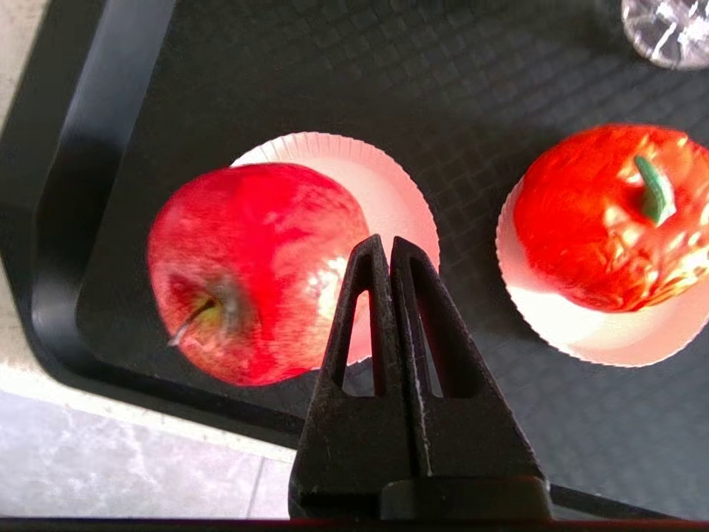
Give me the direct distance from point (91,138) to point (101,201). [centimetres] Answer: About 3.1 cm
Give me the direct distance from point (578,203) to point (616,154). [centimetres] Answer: About 2.4 cm
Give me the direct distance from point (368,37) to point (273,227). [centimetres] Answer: About 15.6 cm
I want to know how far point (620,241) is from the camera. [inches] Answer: About 7.5 in
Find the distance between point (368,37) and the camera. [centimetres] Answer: About 25.4 cm
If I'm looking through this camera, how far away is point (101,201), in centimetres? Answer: About 23.4 cm
